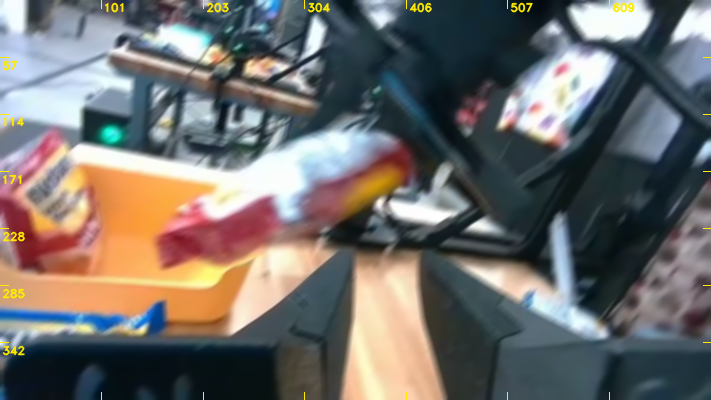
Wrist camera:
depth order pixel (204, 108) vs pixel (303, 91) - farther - Pixel (204, 108).
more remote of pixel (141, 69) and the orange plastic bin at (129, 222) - Pixel (141, 69).
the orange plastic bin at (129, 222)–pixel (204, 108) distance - 2817 mm.
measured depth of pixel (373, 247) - 549 mm.
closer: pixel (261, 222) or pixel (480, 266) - Pixel (261, 222).
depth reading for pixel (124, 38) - 1339 mm.
